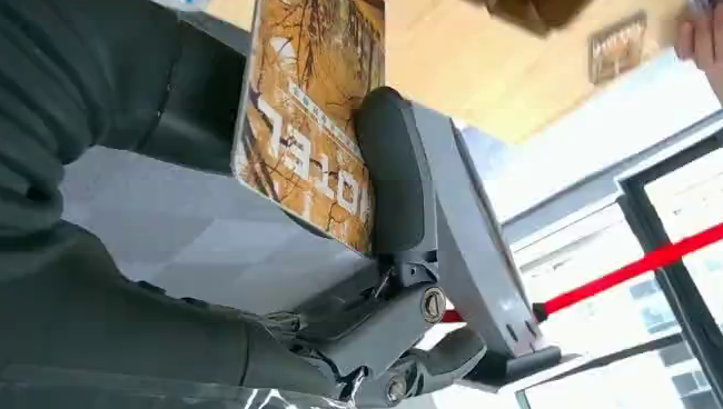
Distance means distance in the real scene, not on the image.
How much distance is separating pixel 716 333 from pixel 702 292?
0.241m

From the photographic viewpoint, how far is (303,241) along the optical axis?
8.997 feet

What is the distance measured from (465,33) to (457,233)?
3.041 ft

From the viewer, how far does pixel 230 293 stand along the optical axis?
3184 millimetres

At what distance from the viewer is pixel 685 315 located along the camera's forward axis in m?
2.591

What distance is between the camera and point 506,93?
50.6 centimetres

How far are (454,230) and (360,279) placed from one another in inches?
91.30

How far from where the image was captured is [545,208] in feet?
11.055

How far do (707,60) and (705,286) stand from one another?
110.18 inches

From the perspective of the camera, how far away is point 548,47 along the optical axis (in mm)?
451

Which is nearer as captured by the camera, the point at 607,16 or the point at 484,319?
the point at 607,16

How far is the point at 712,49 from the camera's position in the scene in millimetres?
462

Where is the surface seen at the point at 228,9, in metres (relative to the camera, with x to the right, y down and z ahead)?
(-0.085, -0.126, 0.321)

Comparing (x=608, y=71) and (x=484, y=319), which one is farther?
(x=484, y=319)

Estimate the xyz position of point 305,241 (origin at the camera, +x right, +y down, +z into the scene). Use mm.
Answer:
(-312, 213, 2756)

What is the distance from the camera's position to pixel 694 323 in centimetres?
255.7
